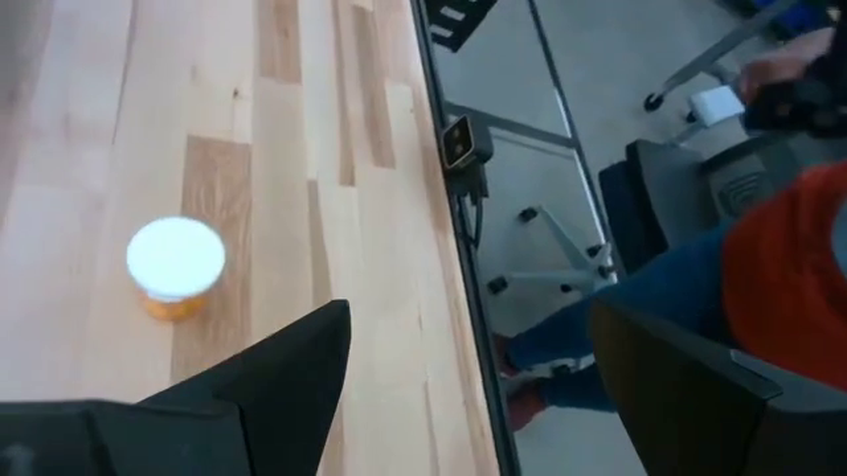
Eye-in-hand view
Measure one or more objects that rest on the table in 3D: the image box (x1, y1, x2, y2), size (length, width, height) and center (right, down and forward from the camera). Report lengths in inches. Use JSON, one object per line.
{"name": "orange pill bottle", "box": [126, 217, 225, 321], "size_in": [1.8, 1.7, 2.5], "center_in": [-5.8, 0.9, 10.0]}

